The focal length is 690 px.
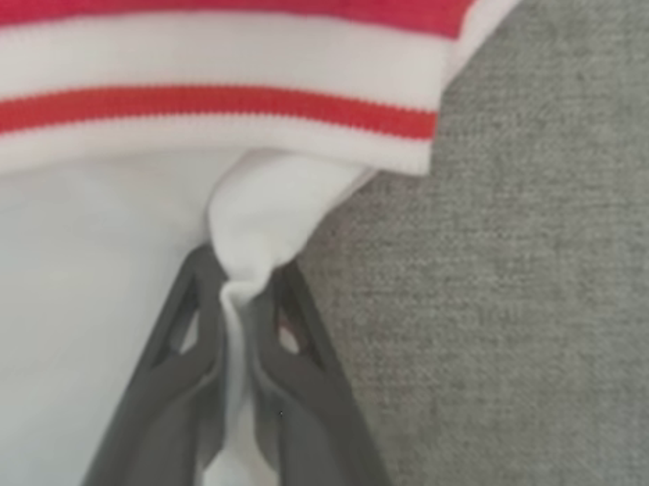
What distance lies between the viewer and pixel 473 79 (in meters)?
0.096

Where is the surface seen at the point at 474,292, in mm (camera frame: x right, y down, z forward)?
(22, 7, 102)

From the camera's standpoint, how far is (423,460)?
0.346 feet

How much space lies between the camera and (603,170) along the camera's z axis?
3.94 inches

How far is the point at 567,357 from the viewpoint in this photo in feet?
0.342

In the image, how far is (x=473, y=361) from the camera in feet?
0.340

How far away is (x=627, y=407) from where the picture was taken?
0.349ft

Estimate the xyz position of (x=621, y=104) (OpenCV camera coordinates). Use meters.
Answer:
(0.042, -0.020, 0.099)

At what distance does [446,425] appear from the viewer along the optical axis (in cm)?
10.5

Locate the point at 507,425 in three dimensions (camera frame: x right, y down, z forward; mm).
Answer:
(27, 27, 105)

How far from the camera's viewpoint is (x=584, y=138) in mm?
99

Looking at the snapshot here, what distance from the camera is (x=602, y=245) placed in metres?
0.102
